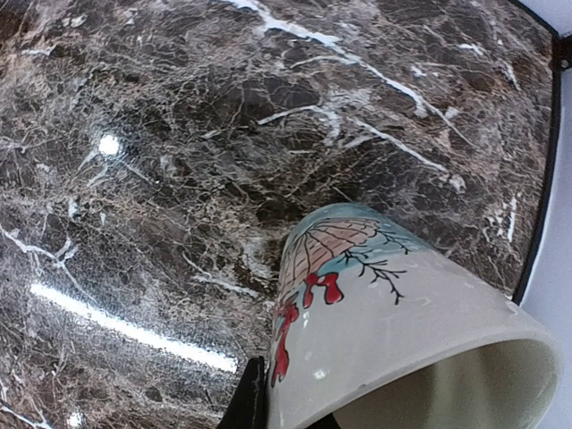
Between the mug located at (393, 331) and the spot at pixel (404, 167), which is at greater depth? spot at pixel (404, 167)
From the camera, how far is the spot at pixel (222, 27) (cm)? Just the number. 19.7
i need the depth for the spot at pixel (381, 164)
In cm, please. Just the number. 20.9
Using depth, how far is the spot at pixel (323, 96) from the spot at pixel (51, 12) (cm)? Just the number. 26.6
